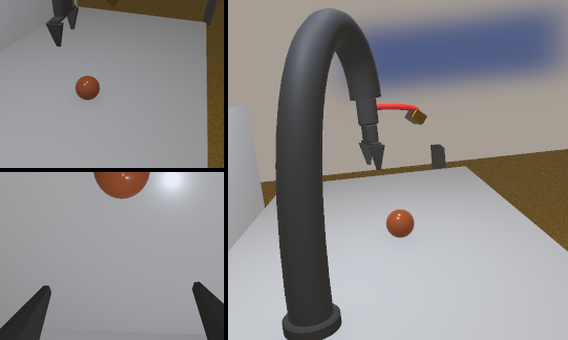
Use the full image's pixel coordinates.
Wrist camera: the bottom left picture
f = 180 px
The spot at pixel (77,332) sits 585 mm from the camera.
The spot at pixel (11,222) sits 294 mm from the camera.
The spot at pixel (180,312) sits 461 mm from the camera.
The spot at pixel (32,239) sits 314 mm from the camera.
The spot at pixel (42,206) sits 279 mm from the camera.
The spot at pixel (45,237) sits 313 mm from the camera.
